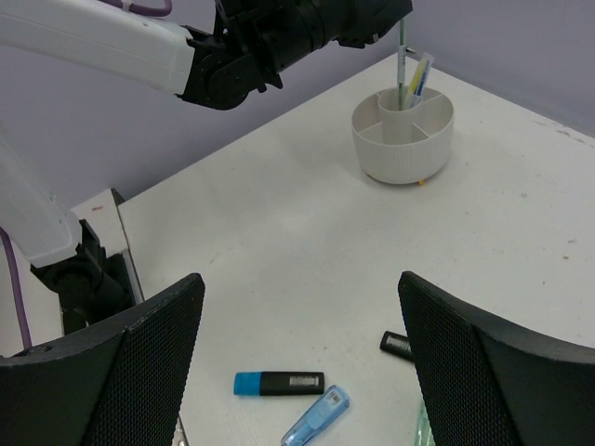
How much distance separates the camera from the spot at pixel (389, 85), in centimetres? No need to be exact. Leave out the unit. 76
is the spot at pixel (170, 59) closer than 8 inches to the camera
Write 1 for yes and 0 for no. 0
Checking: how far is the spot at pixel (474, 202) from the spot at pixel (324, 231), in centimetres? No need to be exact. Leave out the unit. 22
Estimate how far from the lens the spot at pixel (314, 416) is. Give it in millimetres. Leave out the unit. 383
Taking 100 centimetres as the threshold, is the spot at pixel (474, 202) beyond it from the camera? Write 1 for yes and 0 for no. 0
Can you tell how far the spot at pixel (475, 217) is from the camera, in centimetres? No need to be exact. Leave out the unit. 51
